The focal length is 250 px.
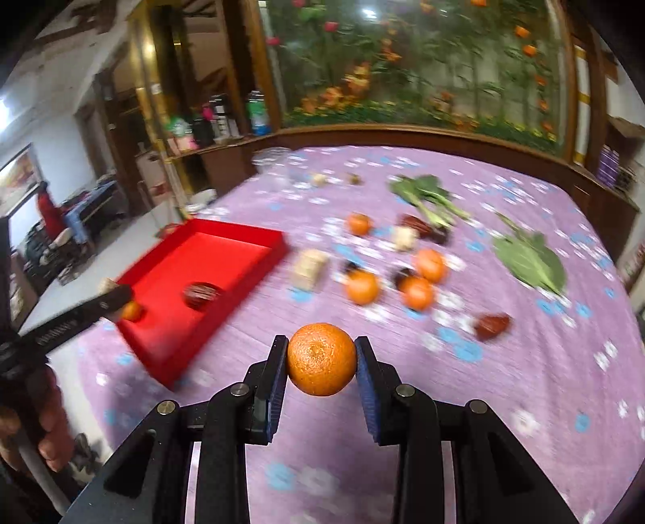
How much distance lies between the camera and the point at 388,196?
422mm

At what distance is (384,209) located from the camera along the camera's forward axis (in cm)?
38.9

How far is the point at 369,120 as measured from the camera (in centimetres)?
116.1

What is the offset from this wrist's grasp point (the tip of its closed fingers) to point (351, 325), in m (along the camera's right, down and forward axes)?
(0.031, 0.009, 0.106)

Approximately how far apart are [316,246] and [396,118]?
1209mm

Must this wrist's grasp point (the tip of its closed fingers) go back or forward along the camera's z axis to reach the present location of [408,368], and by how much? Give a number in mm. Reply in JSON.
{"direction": "forward", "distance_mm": 63}

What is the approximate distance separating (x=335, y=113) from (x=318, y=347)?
1488 millimetres

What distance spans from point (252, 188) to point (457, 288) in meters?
0.491

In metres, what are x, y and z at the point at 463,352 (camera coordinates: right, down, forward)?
(0.133, 0.068, 0.192)

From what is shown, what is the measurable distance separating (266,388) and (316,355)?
0.029 metres

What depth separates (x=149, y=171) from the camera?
3394 mm

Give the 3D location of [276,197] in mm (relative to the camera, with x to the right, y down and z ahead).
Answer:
(-87, -167, 489)

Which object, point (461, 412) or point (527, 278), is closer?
point (461, 412)

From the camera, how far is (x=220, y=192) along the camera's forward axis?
173.5cm

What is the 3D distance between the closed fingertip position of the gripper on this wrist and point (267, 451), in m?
0.109

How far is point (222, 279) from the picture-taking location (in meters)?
0.315

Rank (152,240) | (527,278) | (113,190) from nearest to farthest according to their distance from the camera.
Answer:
(527,278)
(152,240)
(113,190)

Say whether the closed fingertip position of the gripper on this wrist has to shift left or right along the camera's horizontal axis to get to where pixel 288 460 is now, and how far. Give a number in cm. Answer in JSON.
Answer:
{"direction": "left", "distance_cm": 2.4}

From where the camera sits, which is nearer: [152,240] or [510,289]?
[510,289]

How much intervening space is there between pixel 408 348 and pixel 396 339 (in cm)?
1.5

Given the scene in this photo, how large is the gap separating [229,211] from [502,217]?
528 mm

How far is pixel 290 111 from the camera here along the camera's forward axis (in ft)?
4.346

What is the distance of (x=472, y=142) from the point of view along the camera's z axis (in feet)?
3.080

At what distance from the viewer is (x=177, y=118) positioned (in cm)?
145.1

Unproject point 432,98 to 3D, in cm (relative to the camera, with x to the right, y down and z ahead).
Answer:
(60.7, -95.6, 95.7)

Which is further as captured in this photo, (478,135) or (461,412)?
(478,135)

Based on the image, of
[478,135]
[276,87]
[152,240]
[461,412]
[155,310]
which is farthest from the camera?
[152,240]
